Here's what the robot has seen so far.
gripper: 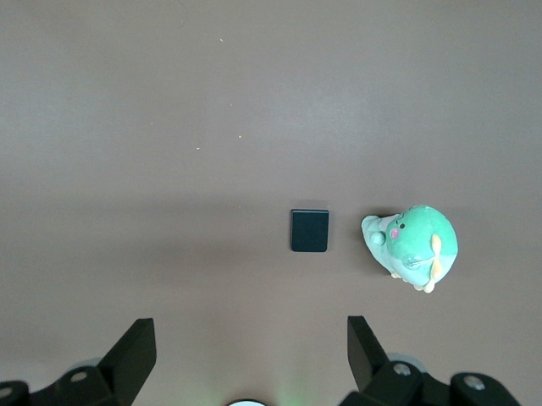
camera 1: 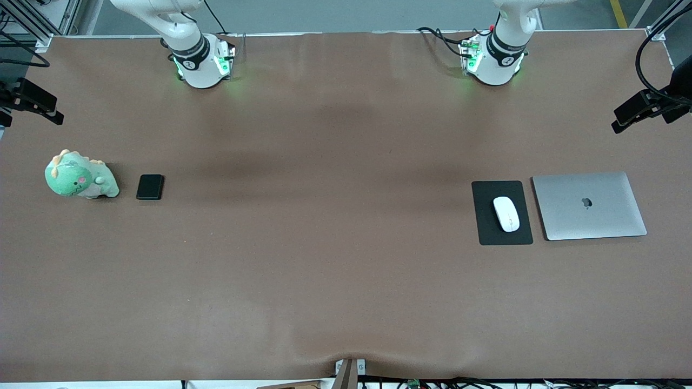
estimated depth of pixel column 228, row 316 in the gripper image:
67.8 centimetres
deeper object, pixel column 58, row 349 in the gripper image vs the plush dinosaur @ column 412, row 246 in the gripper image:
pixel column 58, row 349 in the gripper image
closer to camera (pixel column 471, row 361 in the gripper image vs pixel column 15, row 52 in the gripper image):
pixel column 15, row 52 in the gripper image
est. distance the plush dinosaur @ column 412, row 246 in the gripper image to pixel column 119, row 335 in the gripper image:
60.6 centimetres
